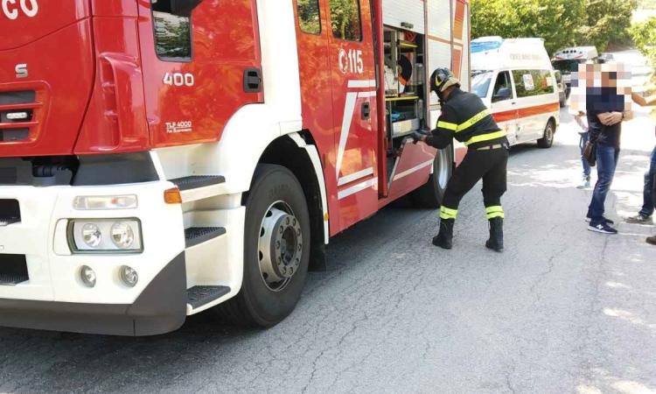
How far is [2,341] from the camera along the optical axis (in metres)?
3.95

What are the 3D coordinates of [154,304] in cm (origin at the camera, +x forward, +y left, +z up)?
(290, 86, -53)

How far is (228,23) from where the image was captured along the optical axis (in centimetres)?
345

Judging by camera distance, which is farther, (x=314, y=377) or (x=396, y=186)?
(x=396, y=186)

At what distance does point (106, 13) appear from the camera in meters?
2.70

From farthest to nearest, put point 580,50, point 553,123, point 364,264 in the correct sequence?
1. point 580,50
2. point 553,123
3. point 364,264

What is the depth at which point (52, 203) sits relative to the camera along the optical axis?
111 inches

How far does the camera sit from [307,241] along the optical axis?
438 centimetres

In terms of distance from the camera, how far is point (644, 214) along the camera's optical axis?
7.05m

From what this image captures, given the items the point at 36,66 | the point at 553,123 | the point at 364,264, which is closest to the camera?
the point at 36,66

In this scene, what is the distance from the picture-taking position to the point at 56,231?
9.27ft

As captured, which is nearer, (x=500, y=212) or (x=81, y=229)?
(x=81, y=229)

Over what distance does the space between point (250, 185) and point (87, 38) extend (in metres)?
1.33

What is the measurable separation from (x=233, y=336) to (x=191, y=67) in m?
1.84

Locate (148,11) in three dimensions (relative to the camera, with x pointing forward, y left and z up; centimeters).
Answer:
(289, 88, 91)

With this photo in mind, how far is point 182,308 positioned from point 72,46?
1375 millimetres

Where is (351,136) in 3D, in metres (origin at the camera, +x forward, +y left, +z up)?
(5.00, -0.20, 0.52)

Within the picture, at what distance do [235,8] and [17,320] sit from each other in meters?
2.12

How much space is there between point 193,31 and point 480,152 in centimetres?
360

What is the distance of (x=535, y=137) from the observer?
14.0m

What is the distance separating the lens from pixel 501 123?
12.1 metres

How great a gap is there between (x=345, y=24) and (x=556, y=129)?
11675 mm

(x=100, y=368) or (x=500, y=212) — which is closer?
(x=100, y=368)
